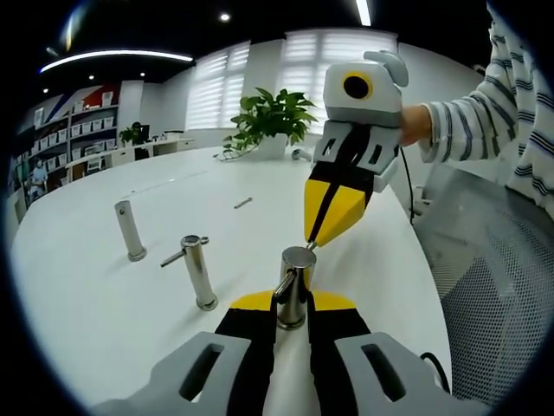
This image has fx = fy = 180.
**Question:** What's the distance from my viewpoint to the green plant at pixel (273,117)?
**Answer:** 74.8 cm

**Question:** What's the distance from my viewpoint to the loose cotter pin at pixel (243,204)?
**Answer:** 32.1 cm

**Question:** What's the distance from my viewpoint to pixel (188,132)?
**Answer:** 336.8 cm

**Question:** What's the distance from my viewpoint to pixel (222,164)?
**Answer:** 64.3 cm

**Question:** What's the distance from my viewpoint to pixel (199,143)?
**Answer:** 330.9 cm

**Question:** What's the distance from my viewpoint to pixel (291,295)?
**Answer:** 10.6 cm

